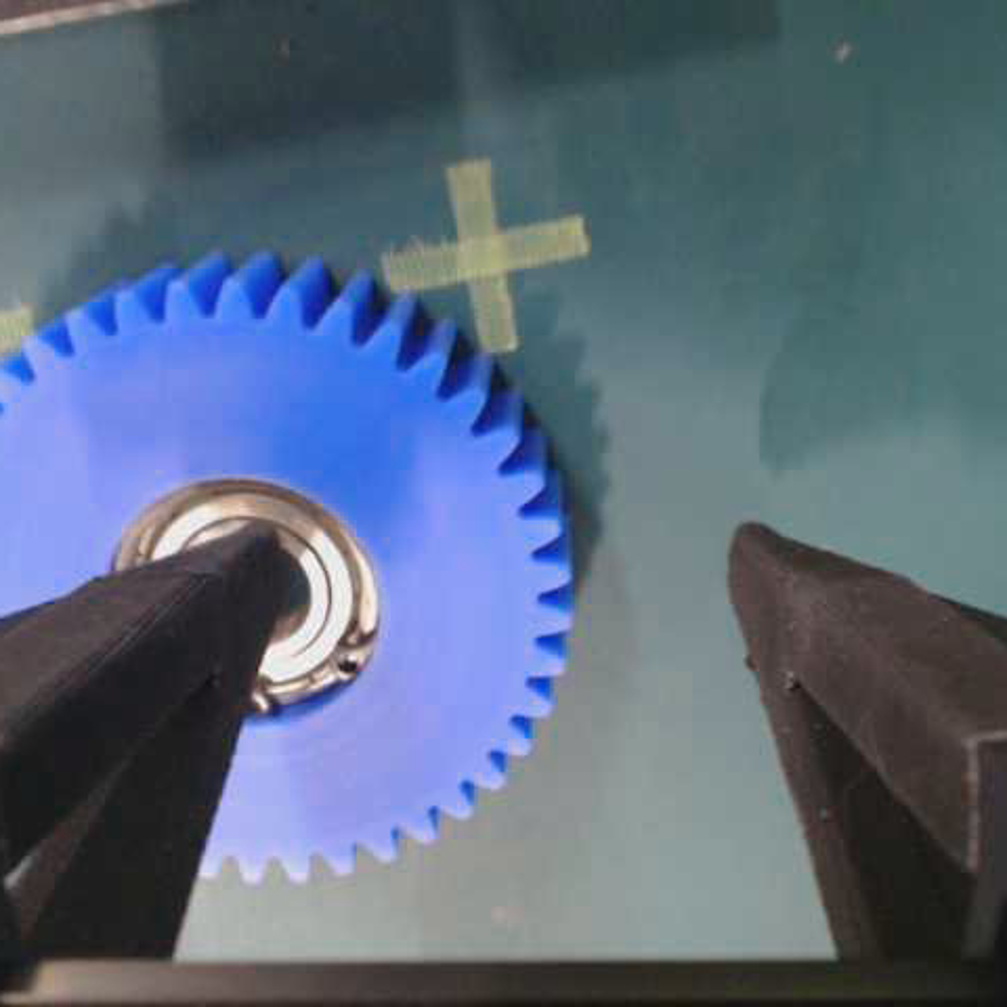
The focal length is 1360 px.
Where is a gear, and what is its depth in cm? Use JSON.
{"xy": [204, 399], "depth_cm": 16.8}
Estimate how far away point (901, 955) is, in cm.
11.4
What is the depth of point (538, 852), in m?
0.212
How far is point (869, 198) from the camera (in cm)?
17.5
